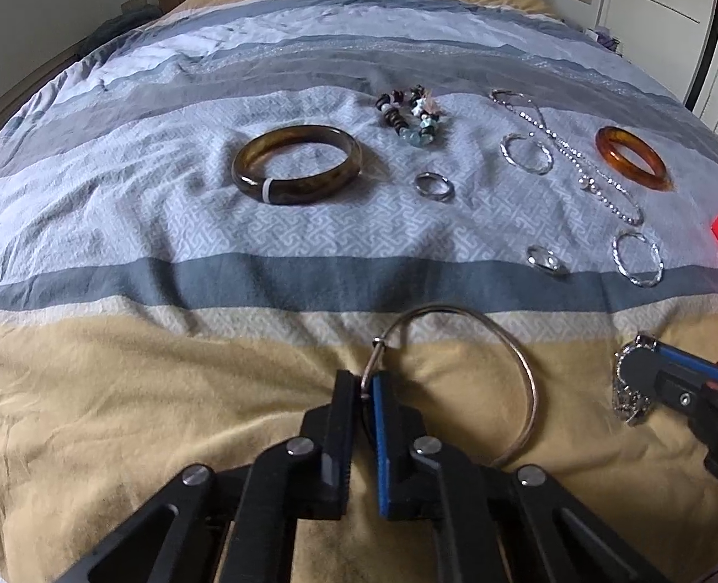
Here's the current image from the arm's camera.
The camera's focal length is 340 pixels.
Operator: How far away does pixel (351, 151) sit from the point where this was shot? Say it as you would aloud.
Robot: Eighteen centimetres.
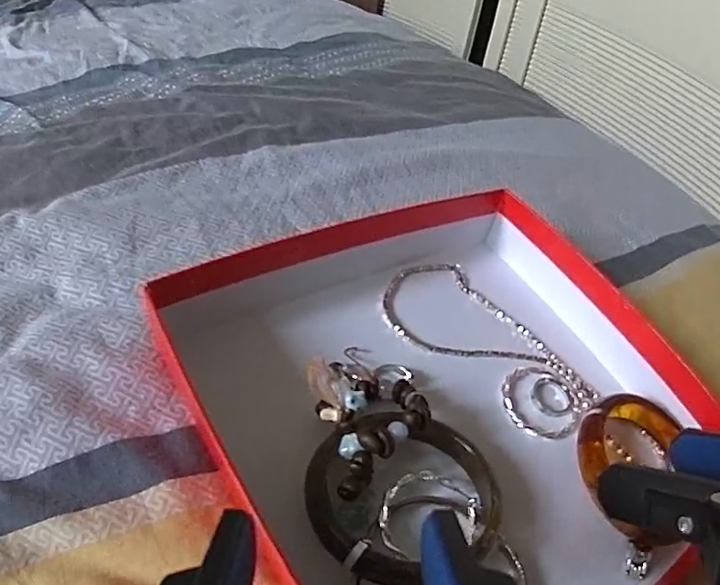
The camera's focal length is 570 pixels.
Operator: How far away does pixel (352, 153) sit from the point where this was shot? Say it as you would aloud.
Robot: Thirty-eight centimetres.
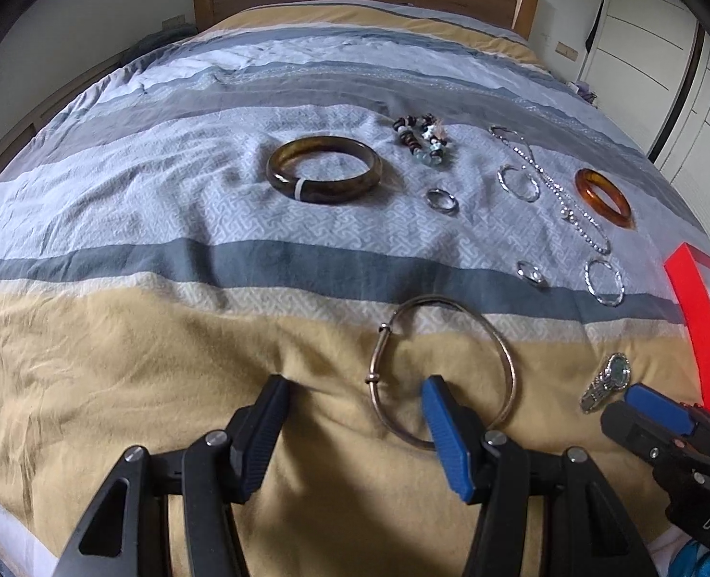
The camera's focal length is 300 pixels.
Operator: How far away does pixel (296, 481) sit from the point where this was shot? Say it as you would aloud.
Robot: Eight centimetres.
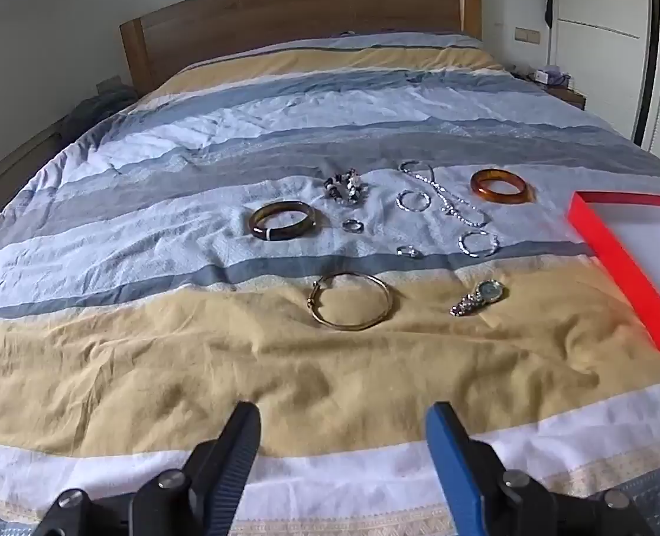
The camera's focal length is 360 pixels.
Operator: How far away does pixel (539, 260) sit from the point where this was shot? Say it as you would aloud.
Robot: Thirty-one centimetres.
